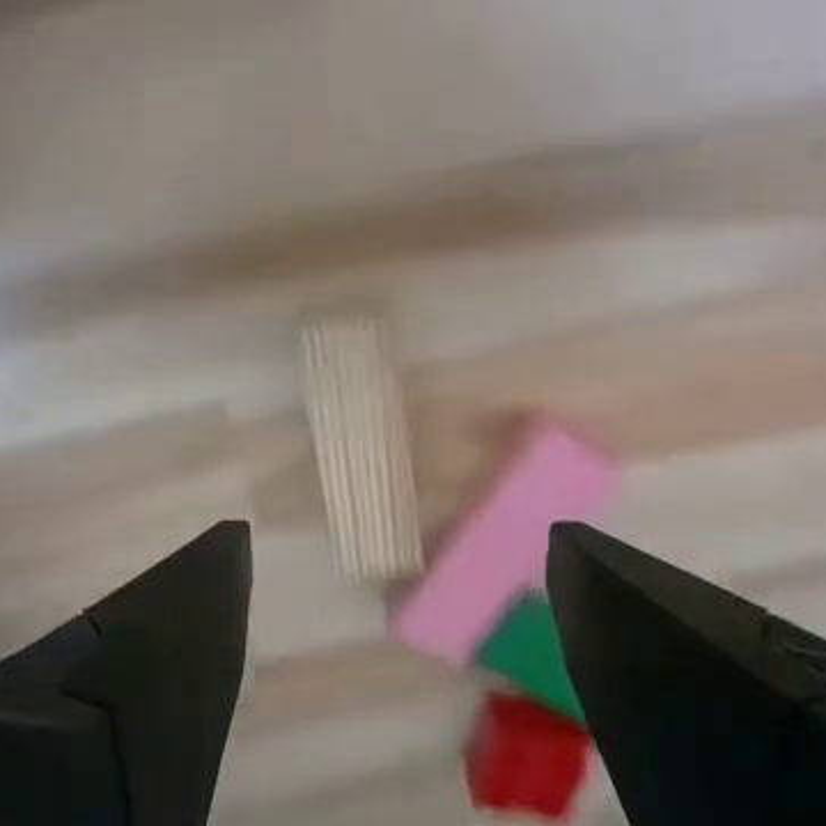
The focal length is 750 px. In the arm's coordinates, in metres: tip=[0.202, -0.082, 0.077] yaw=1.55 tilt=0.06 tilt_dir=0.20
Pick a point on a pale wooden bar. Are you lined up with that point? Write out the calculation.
Pale wooden bar: at (359, 448)
Where the gripper would land: (370, 355)
Error right in the picture ≈ -0.003 m
Error up in the picture ≈ -0.026 m
Picture right, in the arm's axes = (cos(yaw), sin(yaw)) = (cos(1.55), sin(1.55)) = (0.021, 1.000)
Picture up, in the arm's axes = (-sin(yaw), cos(yaw)) = (-1.000, 0.021)
Move = error right × picture right + error up × picture up = -0.003 × (0.021, 1.000) + (-0.026) × (-1.000, 0.021) = (0.026, -0.004) m
New position = tip + move = (0.202, -0.082) + (0.026, -0.004) = (0.228, -0.086) m
Length of the move = √(0.026² + (-0.004)²) = 0.026 m
Lined up (within 0.02 m)? 0.026 ≥ 0.02, so no
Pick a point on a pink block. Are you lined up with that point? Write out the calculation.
Pink block: at (505, 540)
Where the gripper would land: (370, 355)
Error right in the picture ≈ 0.038 m
Error up in the picture ≈ -0.052 m
Picture right, in the arm's axes = (cos(yaw), sin(yaw)) = (cos(1.55), sin(1.55)) = (0.021, 1.000)
Picture up, in the arm's axes = (-sin(yaw), cos(yaw)) = (-1.000, 0.021)
Move = error right × picture right + error up × picture up = 0.038 × (0.021, 1.000) + (-0.052) × (-1.000, 0.021) = (0.053, 0.037) m
New position = tip + move = (0.202, -0.082) + (0.053, 0.037) = (0.255, -0.045) m
Length of the move = √(0.053² + 0.037²) = 0.065 m
Lined up (within 0.02 m)? 0.065 ≥ 0.02, so no
